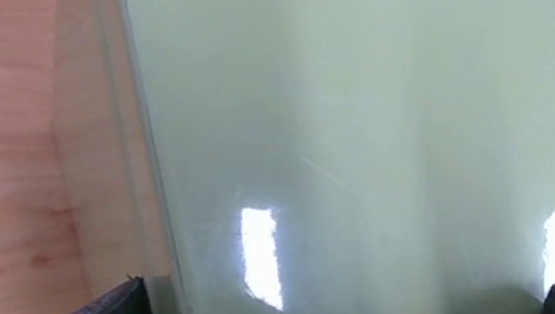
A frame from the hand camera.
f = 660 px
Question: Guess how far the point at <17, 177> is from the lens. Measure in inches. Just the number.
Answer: 11.6

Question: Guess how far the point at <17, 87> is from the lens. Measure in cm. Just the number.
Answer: 30.7

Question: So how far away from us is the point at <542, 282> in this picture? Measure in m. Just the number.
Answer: 0.145

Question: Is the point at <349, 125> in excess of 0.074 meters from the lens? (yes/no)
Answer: yes

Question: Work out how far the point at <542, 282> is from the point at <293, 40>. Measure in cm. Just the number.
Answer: 7.9

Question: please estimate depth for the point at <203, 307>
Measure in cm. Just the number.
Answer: 11.7

